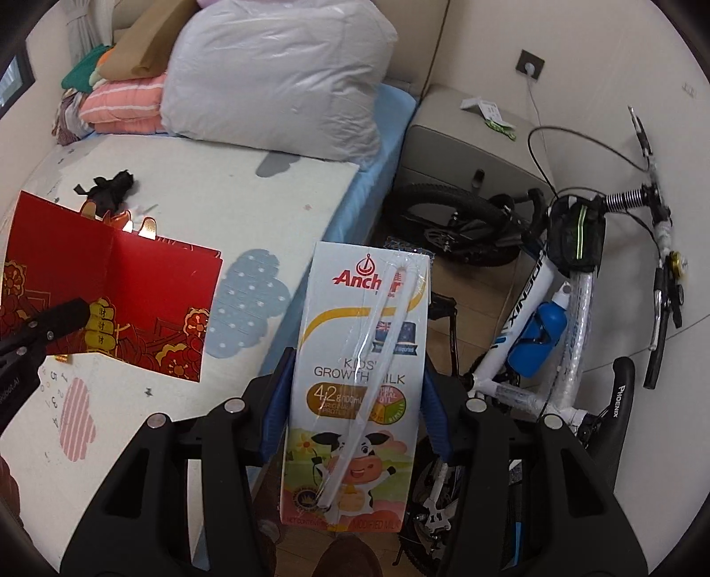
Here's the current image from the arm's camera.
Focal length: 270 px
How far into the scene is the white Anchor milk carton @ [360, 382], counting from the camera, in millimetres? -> 94 mm
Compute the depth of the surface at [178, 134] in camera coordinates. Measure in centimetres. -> 50.7 cm
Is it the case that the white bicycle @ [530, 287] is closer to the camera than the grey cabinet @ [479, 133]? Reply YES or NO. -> YES
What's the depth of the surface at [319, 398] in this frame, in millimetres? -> 91 mm
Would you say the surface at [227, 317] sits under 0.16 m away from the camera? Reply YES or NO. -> NO
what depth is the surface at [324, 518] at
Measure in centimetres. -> 7.4 cm
